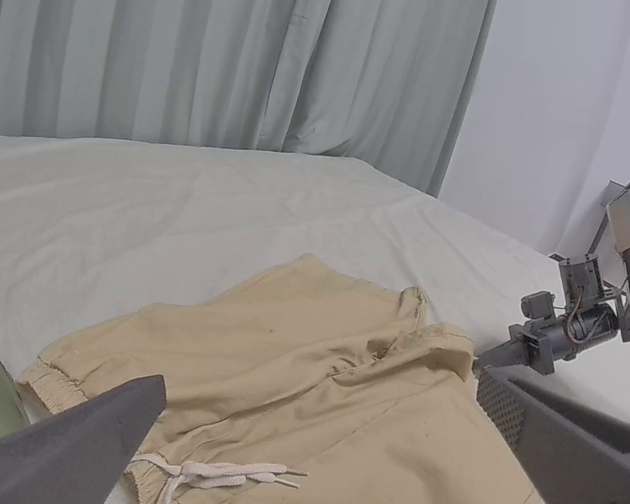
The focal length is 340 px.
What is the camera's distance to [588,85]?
156.9 centimetres

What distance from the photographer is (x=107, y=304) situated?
14.07 inches

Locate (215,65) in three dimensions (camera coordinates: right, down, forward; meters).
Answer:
(-0.357, -0.660, 1.053)

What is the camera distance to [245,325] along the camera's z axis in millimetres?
373

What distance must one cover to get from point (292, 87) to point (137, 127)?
619mm

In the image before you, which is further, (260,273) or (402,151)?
(402,151)

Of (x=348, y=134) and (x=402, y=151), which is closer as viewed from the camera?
(x=348, y=134)

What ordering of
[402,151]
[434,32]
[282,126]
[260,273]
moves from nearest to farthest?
[260,273] → [282,126] → [434,32] → [402,151]

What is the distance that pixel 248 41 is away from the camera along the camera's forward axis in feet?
3.50

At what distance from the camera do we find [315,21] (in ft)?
3.67

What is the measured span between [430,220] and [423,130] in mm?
1083

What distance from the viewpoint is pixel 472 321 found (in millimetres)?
534

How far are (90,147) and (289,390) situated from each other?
91.7 centimetres

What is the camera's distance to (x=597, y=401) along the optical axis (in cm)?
40.6

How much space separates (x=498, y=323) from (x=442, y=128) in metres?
1.72

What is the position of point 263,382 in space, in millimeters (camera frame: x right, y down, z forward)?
(-43, 110, 275)

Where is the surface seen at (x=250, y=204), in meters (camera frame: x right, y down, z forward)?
(-0.150, -0.110, 0.766)

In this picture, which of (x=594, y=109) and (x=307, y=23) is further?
(x=594, y=109)

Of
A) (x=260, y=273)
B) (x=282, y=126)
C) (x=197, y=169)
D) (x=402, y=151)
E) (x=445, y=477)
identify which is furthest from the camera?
(x=402, y=151)

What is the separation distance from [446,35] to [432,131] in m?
0.58

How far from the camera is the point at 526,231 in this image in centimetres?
206.0

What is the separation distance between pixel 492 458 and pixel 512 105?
86.08 inches

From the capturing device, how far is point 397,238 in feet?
2.65
